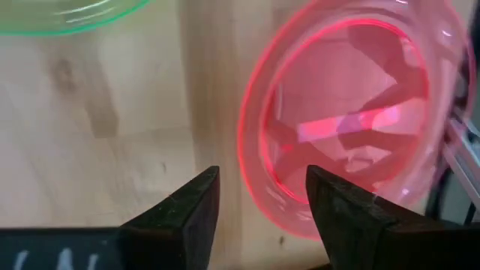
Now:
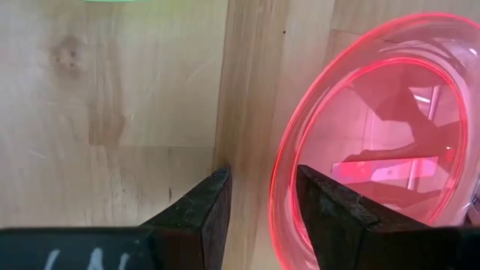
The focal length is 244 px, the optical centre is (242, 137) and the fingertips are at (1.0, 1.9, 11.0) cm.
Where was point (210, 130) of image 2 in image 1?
[183, 112]
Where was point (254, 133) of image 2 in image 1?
[222, 108]
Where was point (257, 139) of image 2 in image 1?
[225, 112]
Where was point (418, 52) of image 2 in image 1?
[358, 13]
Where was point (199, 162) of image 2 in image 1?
[180, 138]
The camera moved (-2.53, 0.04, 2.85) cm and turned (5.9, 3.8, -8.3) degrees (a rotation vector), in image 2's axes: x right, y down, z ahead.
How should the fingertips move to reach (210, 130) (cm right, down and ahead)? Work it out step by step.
Same point in image 1: (183, 112)
Lens distortion: small
Corrected for the turn = (183, 112) rotated by (-5.9, -3.8, 8.3) degrees = (169, 127)
Shift in x = 169 - 210 = -41 px
Pixels from centre = 169 - 242 = -73 px
Depth = (focal length * move right - pixels from centre * move ahead) / shift = (244 * (-2.53) - (-73) * 2.85) / (-41) = (-617.32 - (-208.05)) / (-41) = -409.27 / (-41) = 10.0 cm
Right of the camera = (x - centre x) * depth / focal length = (210 - 242) * 10.0 / 244 = -1.3 cm
Down from the camera = (y - centre y) * depth / focal length = (130 - 137) * 10.0 / 244 = -0.3 cm
Offset = (right, down, depth) - fingertips = (-1.3, -0.3, 10.0) - (1.0, 1.9, 11.0) = (-2.3, -2.2, -1.0) cm
Between the fingers? no
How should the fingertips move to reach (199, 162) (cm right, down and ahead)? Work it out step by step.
Same point in image 1: (180, 138)
Lens distortion: small
Corrected for the turn = (180, 138) rotated by (-5.9, -3.8, 8.3) degrees = (161, 153)
Shift in x = 161 - 199 = -38 px
Pixels from centre = 161 - 242 = -81 px
Depth = (focal length * move right - pixels from centre * move ahead) / shift = (244 * (-2.53) - (-81) * 2.85) / (-38) = (-617.32 - (-230.85)) / (-38) = -386.47 / (-38) = 10.2 cm
Right of the camera = (x - centre x) * depth / focal length = (199 - 242) * 10.2 / 244 = -1.8 cm
Down from the camera = (y - centre y) * depth / focal length = (162 - 137) * 10.2 / 244 = 1.0 cm
Offset = (right, down, depth) - fingertips = (-1.8, 1.0, 10.2) - (1.0, 1.9, 11.0) = (-2.8, -0.9, -0.8) cm
Between the fingers? maybe
